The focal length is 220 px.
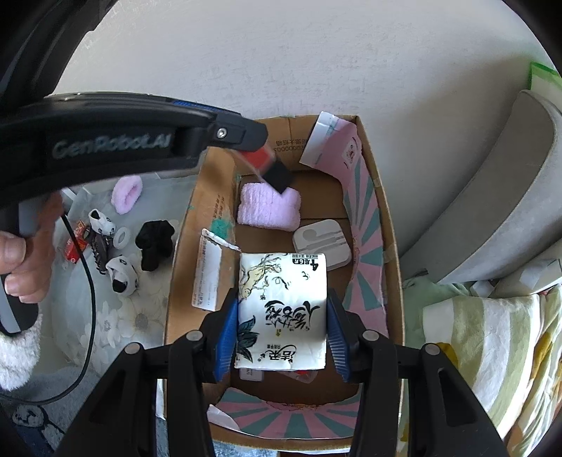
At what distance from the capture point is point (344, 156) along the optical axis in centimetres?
23.7

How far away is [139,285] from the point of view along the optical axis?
0.255 m

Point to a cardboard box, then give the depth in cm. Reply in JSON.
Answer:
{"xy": [391, 267], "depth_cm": 13.5}

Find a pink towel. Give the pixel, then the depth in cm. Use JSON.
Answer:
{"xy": [269, 207], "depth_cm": 23.7}

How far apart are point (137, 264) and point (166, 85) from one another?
0.847ft

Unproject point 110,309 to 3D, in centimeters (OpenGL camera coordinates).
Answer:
(-26.3, -10.7, -24.4)

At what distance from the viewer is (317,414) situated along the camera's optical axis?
0.132 metres

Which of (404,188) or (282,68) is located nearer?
(282,68)

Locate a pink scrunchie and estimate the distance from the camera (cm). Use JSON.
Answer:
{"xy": [128, 194], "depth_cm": 31.7}

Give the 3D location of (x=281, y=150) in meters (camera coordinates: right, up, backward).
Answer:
(0.001, 0.116, -0.263)

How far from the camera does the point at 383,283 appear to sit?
0.139m

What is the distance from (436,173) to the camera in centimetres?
31.3

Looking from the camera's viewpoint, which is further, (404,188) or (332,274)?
(404,188)

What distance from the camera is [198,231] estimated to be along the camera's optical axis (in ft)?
0.598

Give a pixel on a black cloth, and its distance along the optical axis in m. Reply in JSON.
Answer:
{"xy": [155, 243], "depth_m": 0.249}

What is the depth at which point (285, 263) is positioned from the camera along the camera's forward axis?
0.360 ft

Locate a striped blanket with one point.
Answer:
(491, 351)

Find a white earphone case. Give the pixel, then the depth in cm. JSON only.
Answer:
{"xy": [324, 243], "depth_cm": 23.0}

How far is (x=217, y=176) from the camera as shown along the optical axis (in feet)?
0.735

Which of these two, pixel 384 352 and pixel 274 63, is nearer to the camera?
pixel 384 352

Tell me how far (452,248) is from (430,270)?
0.325ft

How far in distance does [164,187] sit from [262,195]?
207 millimetres

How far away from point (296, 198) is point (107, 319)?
333mm
